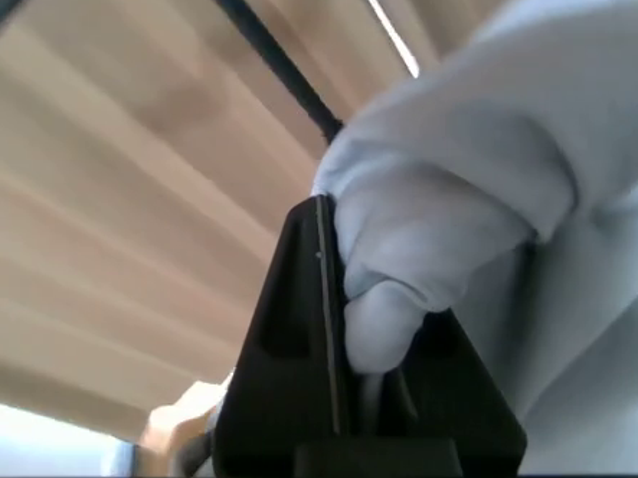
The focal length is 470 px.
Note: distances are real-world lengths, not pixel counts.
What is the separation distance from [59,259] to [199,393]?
0.65 metres

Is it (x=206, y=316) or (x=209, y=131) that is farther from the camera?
(x=206, y=316)

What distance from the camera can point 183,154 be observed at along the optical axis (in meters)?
0.74

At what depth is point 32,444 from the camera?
1.34m

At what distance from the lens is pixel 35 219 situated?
2.570 ft

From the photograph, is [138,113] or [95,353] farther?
[95,353]

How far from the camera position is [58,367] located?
1.14 meters

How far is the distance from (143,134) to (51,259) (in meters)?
0.35

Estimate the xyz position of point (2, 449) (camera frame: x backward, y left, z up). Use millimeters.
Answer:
(-1269, 884, -590)

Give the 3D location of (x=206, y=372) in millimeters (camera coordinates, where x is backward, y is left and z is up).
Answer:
(-1263, 304, -362)

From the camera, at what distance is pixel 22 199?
2.461 ft

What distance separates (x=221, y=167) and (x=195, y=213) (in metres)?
0.12

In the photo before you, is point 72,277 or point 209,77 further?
point 72,277

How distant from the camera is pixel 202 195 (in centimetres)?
80.7

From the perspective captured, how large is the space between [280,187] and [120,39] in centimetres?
35.2

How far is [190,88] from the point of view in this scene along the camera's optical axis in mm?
657

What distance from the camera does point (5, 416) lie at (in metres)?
1.30

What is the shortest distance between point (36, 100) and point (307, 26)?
38.7 centimetres

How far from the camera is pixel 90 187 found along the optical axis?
757mm

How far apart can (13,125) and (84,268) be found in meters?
0.32

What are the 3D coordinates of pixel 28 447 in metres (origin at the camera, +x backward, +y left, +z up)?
(-1.326, 0.846, -0.606)
